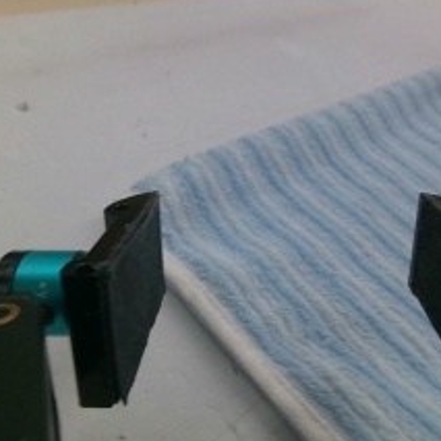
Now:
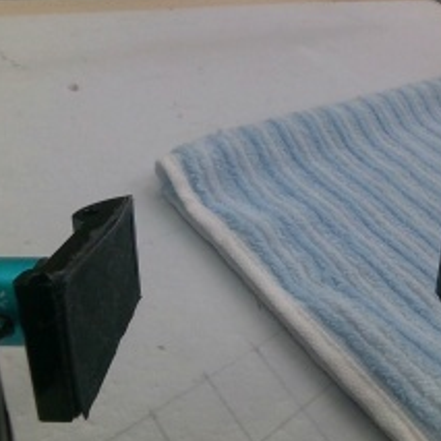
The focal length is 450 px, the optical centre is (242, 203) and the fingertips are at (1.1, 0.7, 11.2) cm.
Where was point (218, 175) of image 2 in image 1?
[186, 212]
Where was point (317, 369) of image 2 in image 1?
out of view
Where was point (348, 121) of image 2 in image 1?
[332, 132]
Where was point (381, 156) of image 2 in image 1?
[369, 171]
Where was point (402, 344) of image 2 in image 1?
[398, 416]
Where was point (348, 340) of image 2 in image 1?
[337, 414]
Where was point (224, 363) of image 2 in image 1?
out of view
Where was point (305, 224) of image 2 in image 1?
[285, 266]
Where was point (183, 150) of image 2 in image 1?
[144, 185]
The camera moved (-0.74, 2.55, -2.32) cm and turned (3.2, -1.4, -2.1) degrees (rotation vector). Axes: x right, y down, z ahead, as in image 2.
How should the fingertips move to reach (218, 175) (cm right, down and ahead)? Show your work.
Match in image 1: (186, 212)
Lens distortion: small
Corrected for the turn = (186, 212) rotated by (-3.2, 1.4, 2.1) degrees = (196, 235)
Parallax in y = 235 − 175 = 60 px
Pixels from centre = 235 − 203 = 32 px
Depth = (focal length × move down − pixels from centre × move ahead) ÷ parallax = (450 × 2.55 − 32 × (-2.32)) ÷ 60 = (1147.5 − (-74.24)) ÷ 60 = 1221.74 ÷ 60 = 20.4 cm
Right of the camera = (x − centre x) × depth ÷ focal length = (218 − 242) × 20.4 ÷ 450 = -1.1 cm
Down from the camera = (y − centre y) × depth ÷ focal length = (175 − 203) × 20.4 ÷ 450 = -1.3 cm
Offset = (right, down, depth) − fingertips = (-1.1, -1.3, 20.4) − (1.1, 0.7, 11.2) = (-2.2, -2.0, 9.2) cm
Between the fingers? no
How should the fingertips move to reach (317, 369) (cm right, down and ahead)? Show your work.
Match in image 1: out of view, so can't triangulate
Depth by eye ≈ 14.9 cm
Right of the camera = (x − centre x) × depth ÷ focal length = (317 − 242) × 14.9 ÷ 450 = 2.5 cm
Down from the camera = (y − centre y) × depth ÷ focal length = (369 − 203) × 14.9 ÷ 450 = 5.5 cm
Offset = (right, down, depth) − fingertips = (2.5, 5.5, 14.9) − (1.1, 0.7, 11.2) = (1.4, 4.8, 3.7) cm
Between the fingers? no
